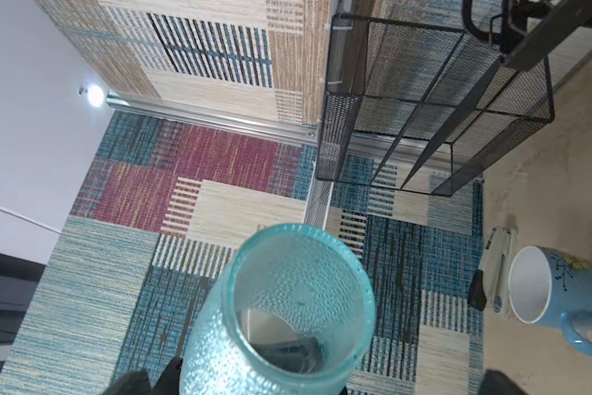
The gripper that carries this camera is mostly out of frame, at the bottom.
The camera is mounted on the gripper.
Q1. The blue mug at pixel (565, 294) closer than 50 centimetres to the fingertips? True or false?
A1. True

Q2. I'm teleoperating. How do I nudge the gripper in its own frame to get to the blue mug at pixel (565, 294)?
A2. Right: 26.5 centimetres, down: 16.8 centimetres, forward: 22.5 centimetres

